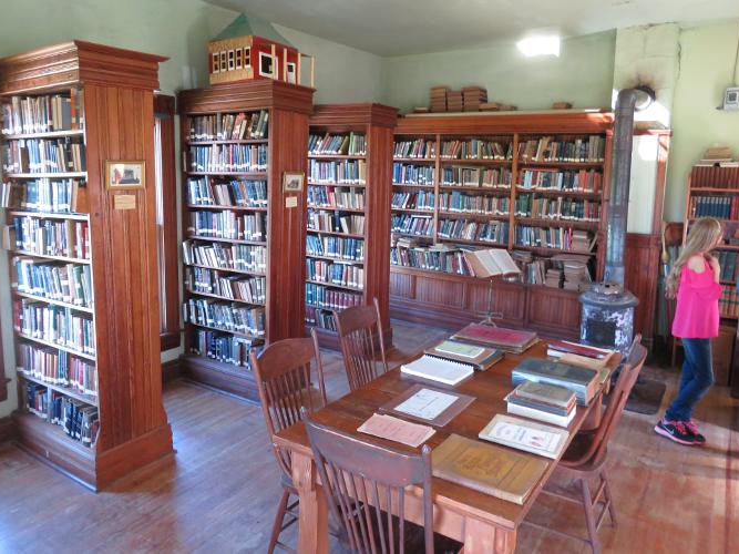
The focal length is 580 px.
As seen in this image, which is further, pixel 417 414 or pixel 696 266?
pixel 696 266

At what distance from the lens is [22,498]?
3.23 metres

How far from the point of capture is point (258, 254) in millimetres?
4701

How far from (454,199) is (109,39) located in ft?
13.1

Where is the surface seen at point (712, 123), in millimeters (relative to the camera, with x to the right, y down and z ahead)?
(3369, -1507, 5789)

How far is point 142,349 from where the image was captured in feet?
11.5

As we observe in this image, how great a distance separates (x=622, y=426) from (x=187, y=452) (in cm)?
312

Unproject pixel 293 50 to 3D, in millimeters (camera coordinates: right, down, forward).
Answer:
(-661, -1955, 4992)

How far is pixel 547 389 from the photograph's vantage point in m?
2.43

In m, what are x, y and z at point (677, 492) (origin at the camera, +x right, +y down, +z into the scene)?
(1.81, 1.27, 3.47)

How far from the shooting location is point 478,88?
22.9ft

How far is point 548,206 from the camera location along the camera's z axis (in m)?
6.35

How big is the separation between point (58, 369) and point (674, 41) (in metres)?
6.10

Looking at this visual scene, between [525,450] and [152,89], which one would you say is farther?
[152,89]

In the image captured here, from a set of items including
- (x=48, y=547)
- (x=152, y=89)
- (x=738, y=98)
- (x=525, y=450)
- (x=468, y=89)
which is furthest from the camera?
(x=468, y=89)

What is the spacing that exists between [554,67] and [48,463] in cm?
630

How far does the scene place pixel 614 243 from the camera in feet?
17.5

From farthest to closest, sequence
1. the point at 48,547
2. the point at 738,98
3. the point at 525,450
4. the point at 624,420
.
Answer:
the point at 738,98 > the point at 624,420 > the point at 48,547 > the point at 525,450

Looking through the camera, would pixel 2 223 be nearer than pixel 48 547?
No

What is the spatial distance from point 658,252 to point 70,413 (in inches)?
211

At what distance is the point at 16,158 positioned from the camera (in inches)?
144

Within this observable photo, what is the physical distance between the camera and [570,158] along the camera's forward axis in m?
6.12

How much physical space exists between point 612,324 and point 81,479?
429cm
